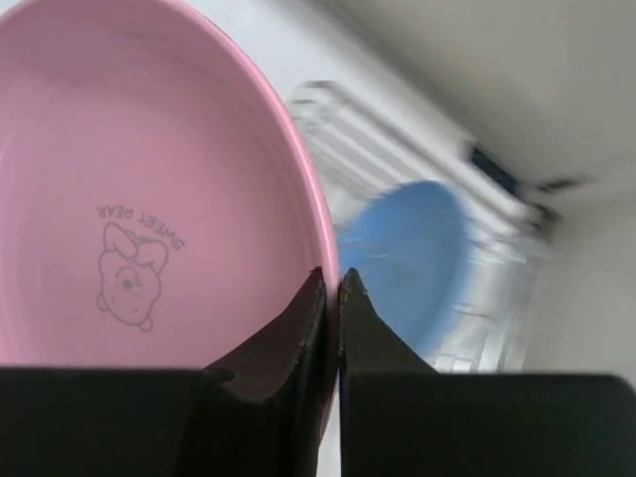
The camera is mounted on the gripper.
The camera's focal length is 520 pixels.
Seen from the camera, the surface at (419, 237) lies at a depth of 44.2 cm.
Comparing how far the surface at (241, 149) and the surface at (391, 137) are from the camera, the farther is the surface at (391, 137).
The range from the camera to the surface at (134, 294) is 20.4 cm.
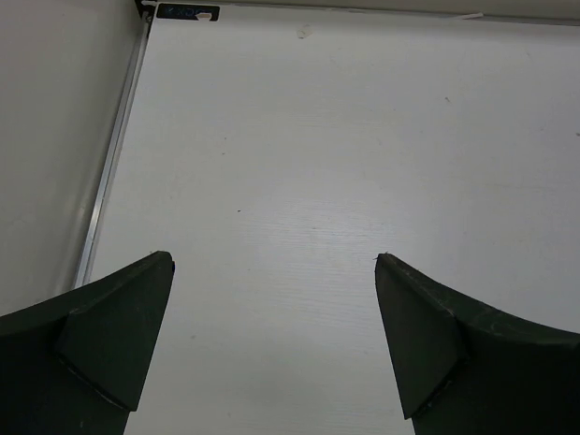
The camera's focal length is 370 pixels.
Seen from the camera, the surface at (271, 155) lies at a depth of 55.6 cm.
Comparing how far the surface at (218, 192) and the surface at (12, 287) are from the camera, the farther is the surface at (218, 192).
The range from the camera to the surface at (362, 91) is 59.2 cm.
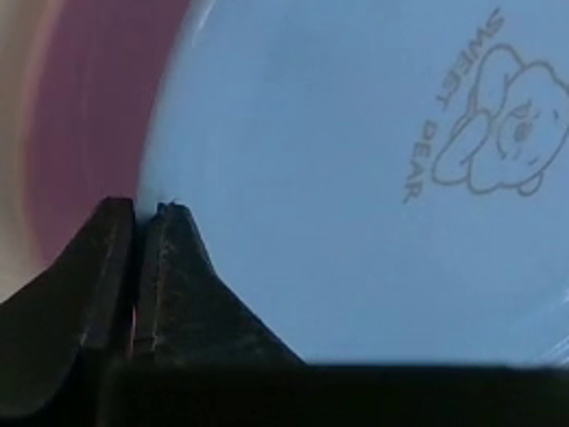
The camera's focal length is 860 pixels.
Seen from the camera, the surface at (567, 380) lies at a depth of 3.7 cm.
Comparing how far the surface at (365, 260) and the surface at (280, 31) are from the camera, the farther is the surface at (365, 260).
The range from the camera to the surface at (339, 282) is 19.4 cm.
